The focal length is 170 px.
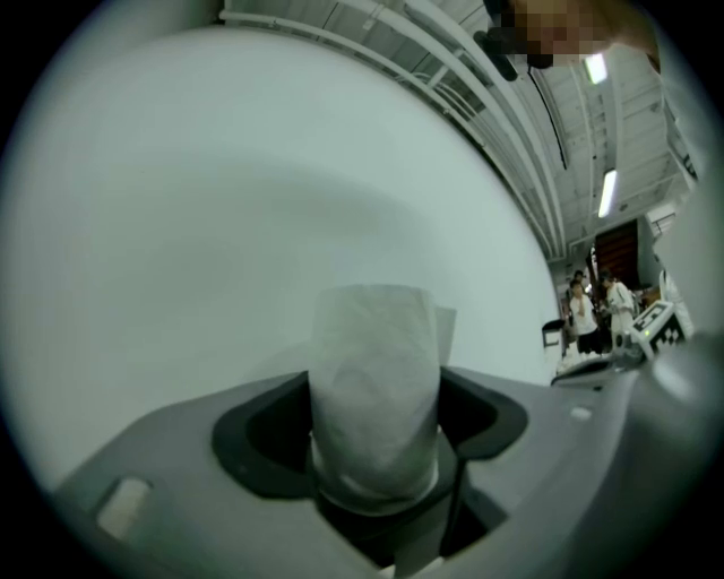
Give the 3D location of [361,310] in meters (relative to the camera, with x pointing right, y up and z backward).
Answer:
(-0.003, -0.011, -0.082)

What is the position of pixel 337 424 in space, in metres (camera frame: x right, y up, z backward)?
(-0.016, -0.076, -0.079)

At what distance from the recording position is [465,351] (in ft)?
0.860

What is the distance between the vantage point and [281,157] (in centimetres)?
16.4

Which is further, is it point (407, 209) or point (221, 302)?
point (407, 209)

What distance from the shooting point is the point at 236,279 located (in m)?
0.119

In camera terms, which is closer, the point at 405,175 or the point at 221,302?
the point at 221,302

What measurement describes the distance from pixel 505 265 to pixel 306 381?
667 millimetres

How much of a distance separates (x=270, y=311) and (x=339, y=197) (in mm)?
155

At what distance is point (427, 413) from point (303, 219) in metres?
0.191

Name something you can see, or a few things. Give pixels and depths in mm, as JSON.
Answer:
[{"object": "roll", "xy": [372, 396], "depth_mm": 76}]

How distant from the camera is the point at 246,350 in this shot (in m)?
0.111

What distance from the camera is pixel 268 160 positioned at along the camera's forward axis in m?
0.155

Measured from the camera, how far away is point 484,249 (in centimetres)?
41.9

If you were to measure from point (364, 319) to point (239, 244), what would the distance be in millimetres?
129

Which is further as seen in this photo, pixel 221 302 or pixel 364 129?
pixel 364 129

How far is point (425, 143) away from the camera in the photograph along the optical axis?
43.1 centimetres

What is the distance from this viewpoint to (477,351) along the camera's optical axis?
286 millimetres
